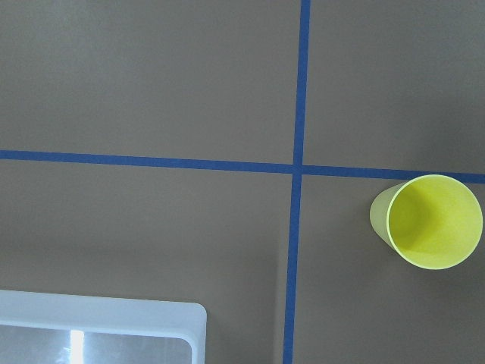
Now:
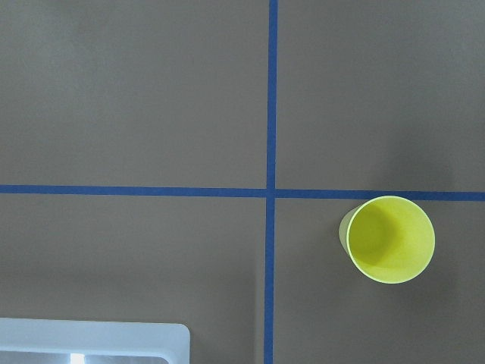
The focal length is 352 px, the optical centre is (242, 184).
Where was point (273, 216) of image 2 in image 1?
[300, 194]
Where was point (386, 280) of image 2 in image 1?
[427, 266]
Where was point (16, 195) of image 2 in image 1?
[23, 162]
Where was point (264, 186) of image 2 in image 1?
[291, 162]
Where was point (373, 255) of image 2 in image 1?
[407, 239]
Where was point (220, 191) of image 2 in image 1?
[242, 165]
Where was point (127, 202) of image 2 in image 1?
[143, 174]
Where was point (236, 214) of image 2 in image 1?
[259, 190]
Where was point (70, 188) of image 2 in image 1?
[81, 157]
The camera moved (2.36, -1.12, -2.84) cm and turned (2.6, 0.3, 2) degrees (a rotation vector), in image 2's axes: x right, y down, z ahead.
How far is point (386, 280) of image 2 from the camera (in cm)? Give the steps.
In image 1: (427, 266)
Lens distortion: small
Without the rotation = (427, 266) rotated by (-2.6, -0.3, -2) degrees = (430, 276)
Parallax in x = 430 - 386 = 44 px
Pixels from centre = 430 - 242 = 188 px
Depth = (focal length * move right - pixels from centre * move ahead) / parallax = (352 * 2.36 - 188 * (-2.84)) / 44 = (830.72 - (-533.92)) / 44 = 1364.64 / 44 = 31.0 cm
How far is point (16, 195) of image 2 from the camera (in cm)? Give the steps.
In image 1: (23, 162)
Lens distortion: small
Without the rotation = (23, 162) rotated by (-2.6, -0.3, -2) degrees = (20, 186)
Parallax in y = 186 - 195 = -9 px, too small to triangulate
Estimated depth ≈ 41.9 cm
